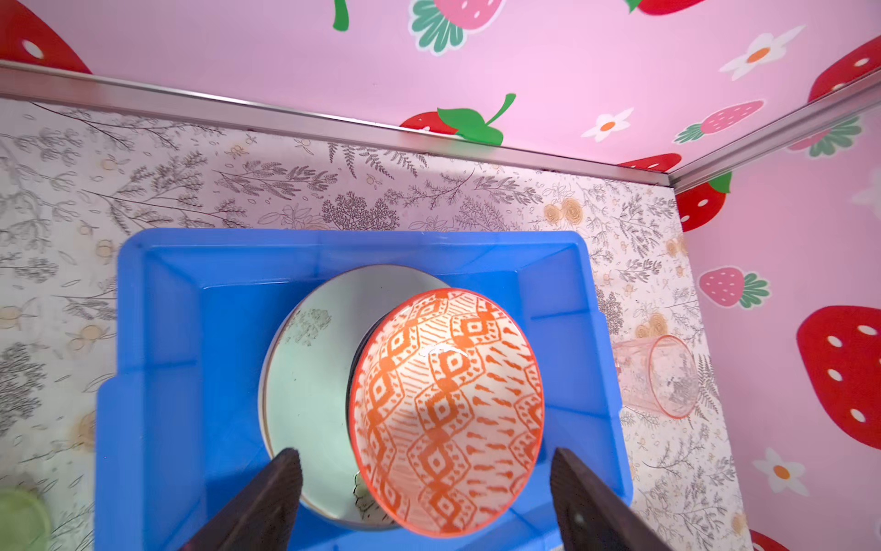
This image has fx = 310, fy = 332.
With col = int(2 * x / width), which index would the blue plastic bin located at [212, 288] get, column 0 or column 1?
Answer:
column 0
Would taping a card over the right half of the image leave the blue plastic bin located at [212, 288] mostly uncovered?
Answer:
yes
